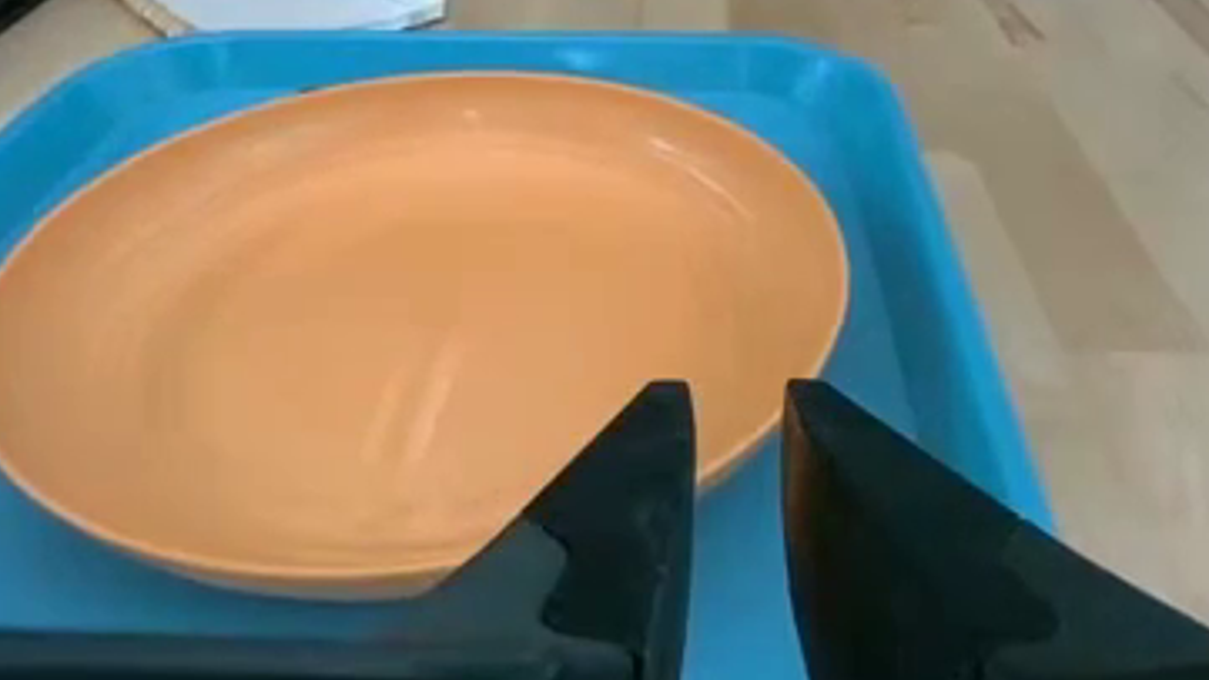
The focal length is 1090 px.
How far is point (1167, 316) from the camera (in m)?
0.359
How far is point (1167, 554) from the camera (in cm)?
27.3
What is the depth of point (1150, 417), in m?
0.317
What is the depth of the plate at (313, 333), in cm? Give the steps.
Actual size ≈ 24.6 cm
Opposite edges: (2, 471), (800, 178)
Size in the image = √((800 - 2)² + (471 - 178)²) = 850 px
Distance = focal length · actual size / size in the image = 1090 · 24.6 / 850 = 31.5 cm
